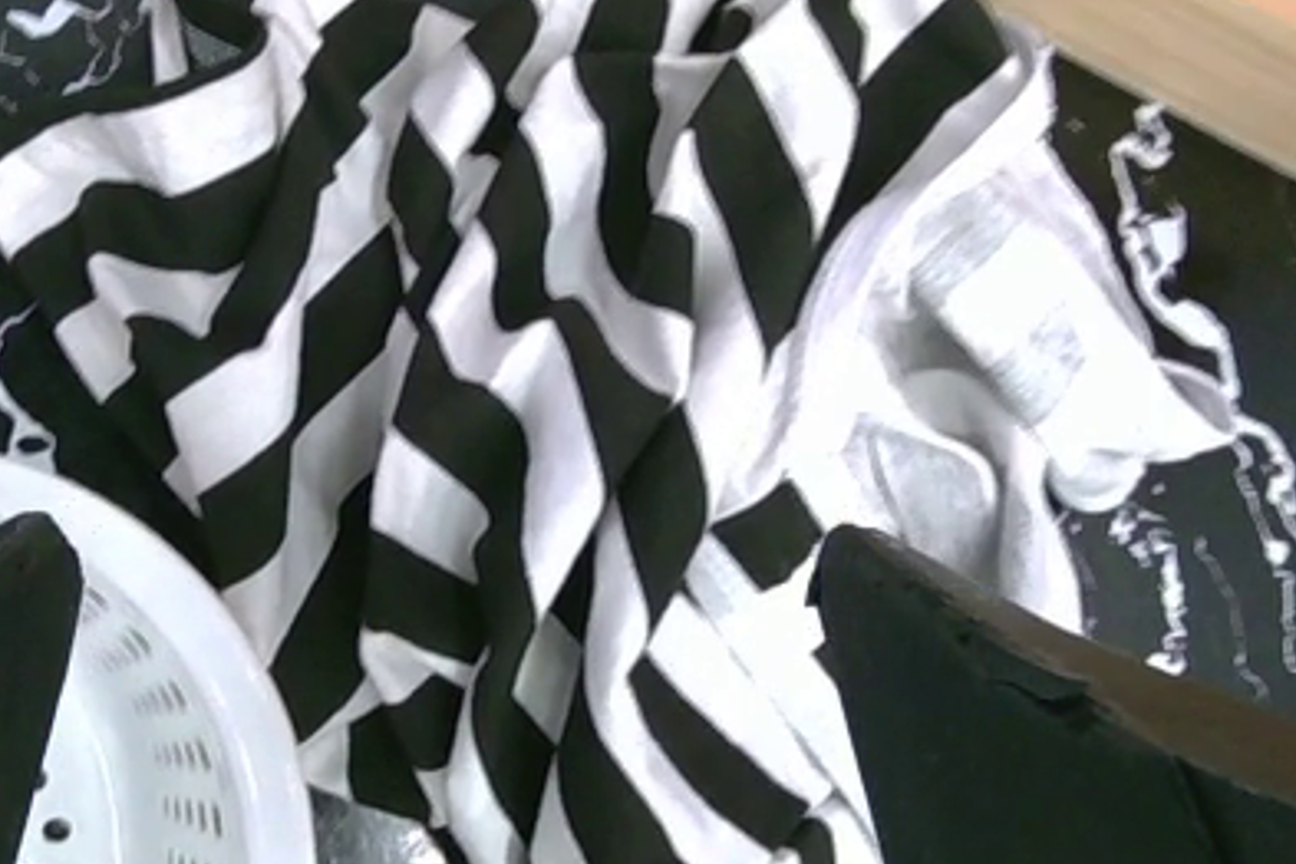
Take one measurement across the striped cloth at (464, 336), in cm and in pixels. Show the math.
Actual span ≈ 24.9 cm
Endpoints: (27, 142), (1012, 579)
Span in the image = sqrt((1012 - 27)^2 + (579 - 142)^2) = 1078 px
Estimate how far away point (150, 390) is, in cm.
26.9
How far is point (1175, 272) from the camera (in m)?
0.385
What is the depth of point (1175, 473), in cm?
37.1
